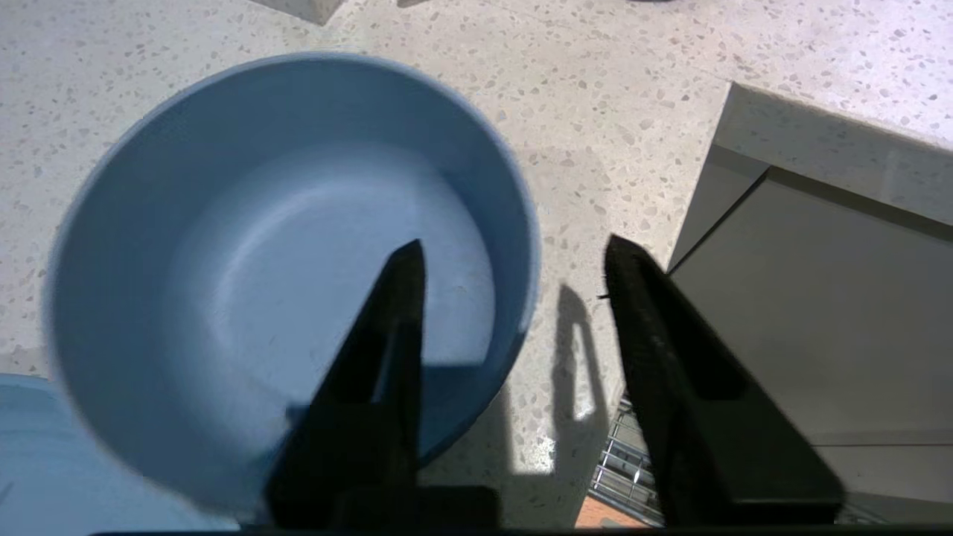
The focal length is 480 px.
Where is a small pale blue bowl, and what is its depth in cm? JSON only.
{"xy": [283, 261], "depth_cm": 17.9}
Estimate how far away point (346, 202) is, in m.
0.184
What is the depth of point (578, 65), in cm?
21.7
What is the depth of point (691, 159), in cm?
19.8
